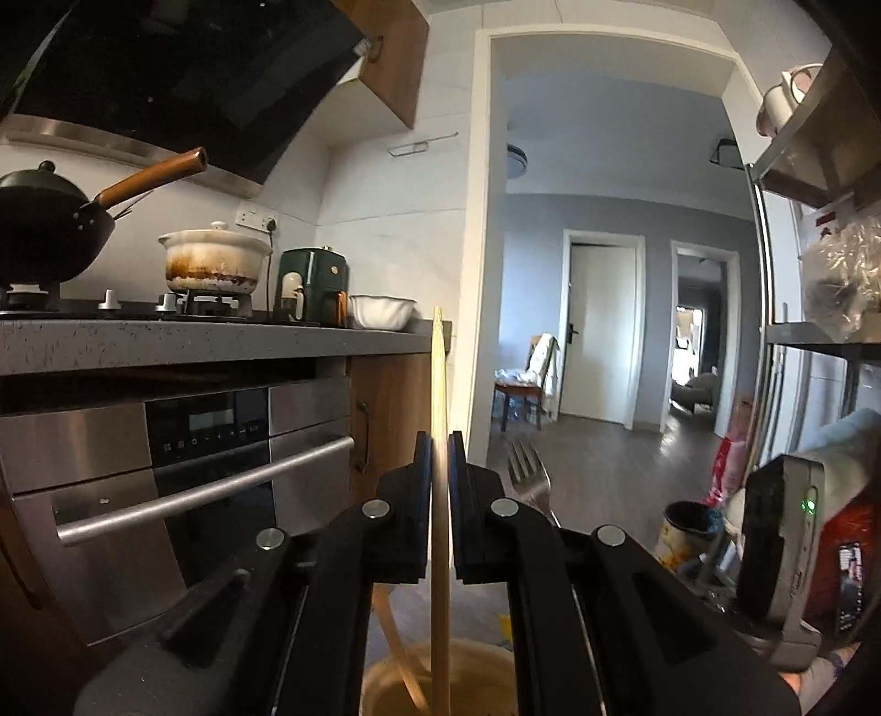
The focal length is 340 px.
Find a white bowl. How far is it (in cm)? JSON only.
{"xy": [371, 312], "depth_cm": 90.7}
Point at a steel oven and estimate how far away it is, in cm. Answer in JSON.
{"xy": [255, 456], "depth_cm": 42.2}
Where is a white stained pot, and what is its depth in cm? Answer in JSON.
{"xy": [218, 259], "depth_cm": 53.0}
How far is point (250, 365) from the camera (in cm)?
46.1
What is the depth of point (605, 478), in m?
1.944
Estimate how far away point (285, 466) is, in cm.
42.6
